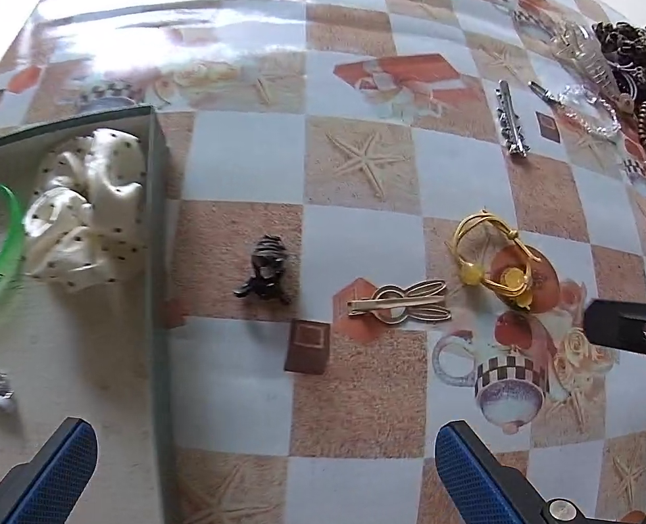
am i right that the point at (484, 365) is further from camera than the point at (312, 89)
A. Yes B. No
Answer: B
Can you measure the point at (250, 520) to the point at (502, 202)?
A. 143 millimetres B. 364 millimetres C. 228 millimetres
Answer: C
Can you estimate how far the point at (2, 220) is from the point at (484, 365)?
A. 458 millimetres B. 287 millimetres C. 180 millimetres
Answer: B
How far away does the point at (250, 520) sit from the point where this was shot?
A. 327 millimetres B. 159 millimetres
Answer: B
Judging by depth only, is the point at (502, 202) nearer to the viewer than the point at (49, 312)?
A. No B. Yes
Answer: A
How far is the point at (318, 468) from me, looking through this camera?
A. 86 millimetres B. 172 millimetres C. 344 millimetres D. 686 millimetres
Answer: B
